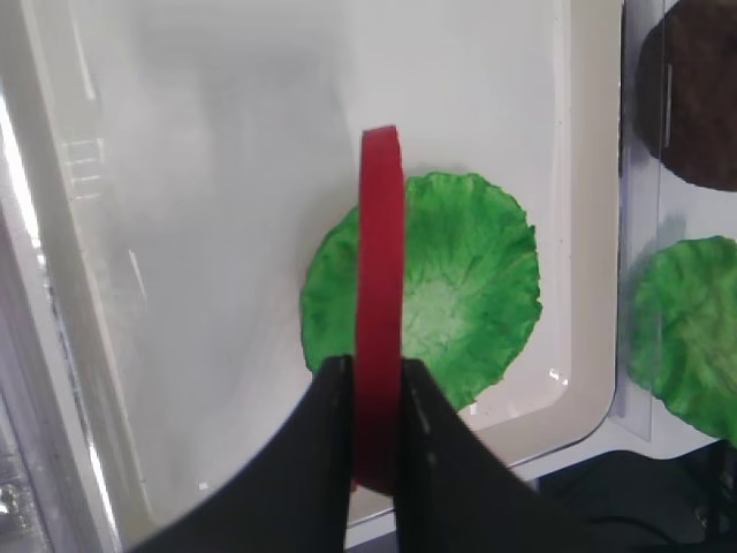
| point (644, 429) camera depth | 32 centimetres |
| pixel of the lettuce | (460, 288) |
